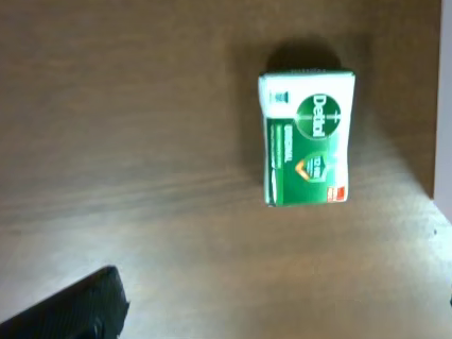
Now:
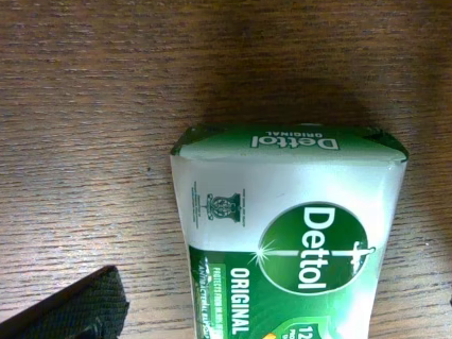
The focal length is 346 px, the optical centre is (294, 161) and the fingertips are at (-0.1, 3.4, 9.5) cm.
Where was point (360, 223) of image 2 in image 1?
[336, 102]
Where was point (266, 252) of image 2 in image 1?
[298, 118]
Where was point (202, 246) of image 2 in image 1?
[272, 116]
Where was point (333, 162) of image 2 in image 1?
[324, 75]
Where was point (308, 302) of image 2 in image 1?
[317, 143]
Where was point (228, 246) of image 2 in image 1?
[283, 115]
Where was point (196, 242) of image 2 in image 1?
[270, 115]
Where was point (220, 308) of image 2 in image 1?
[279, 148]
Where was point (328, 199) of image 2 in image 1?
[323, 92]
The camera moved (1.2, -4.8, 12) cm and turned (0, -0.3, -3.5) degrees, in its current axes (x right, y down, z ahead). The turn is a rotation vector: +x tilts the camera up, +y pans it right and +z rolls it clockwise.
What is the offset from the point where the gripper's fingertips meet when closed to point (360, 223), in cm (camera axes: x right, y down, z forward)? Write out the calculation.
Same point in image 1: (336, 102)
Lens distortion: small
Corrected for the turn = (336, 102) rotated by (0, 0.3, 3.5) degrees = (341, 105)
Parallax in y = 105 - 223 = -118 px
Pixels from centre = 105 - 161 = -56 px
Depth = (focal length * move down - pixels from centre * move ahead) / parallax = (346 * (-4.8) - (-56) * 12) / (-118) = (-1660.8 - (-672)) / (-118) = -988.8 / (-118) = 8.4 cm
Right of the camera = (x - centre x) * depth / focal length = (360 - 294) * 8.4 / 346 = 1.6 cm
Down from the camera = (y - centre y) * depth / focal length = (223 - 161) * 8.4 / 346 = 1.5 cm
Offset = (right, down, depth) - fingertips = (1.6, 1.5, 8.4) - (-0.1, 3.4, 9.5) = (1.7, -1.9, -1.1) cm
Between the fingers? no
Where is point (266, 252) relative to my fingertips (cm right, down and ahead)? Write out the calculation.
Same point in image 1: (298, 118)
Lens distortion: small
Corrected for the turn = (298, 118) rotated by (0, 0.3, 3.5) degrees = (302, 118)
Parallax in y = 118 - 252 = -134 px
Pixels from centre = 118 - 161 = -43 px
Depth = (focal length * move down - pixels from centre * move ahead) / parallax = (346 * (-4.8) - (-43) * 12) / (-134) = (-1660.8 - (-516)) / (-134) = -1144.8 / (-134) = 8.5 cm
Right of the camera = (x - centre x) * depth / focal length = (266 - 294) * 8.5 / 346 = -0.7 cm
Down from the camera = (y - centre y) * depth / focal length = (252 - 161) * 8.5 / 346 = 2.2 cm
Offset = (right, down, depth) - fingertips = (-0.7, 2.2, 8.5) - (-0.1, 3.4, 9.5) = (-0.6, -1.2, -1.0) cm
Between the fingers? maybe
